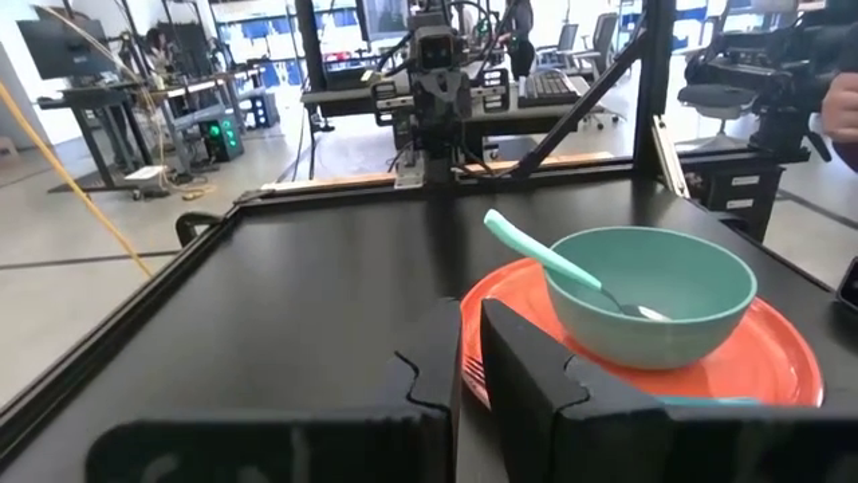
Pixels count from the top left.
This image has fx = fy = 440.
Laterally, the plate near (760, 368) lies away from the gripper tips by 22.8 cm right.
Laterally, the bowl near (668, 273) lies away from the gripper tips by 19.7 cm right.
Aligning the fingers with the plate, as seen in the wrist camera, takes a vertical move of 13.6 cm down.
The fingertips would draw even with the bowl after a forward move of 25.4 cm.
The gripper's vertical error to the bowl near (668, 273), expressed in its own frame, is 9.8 cm down.
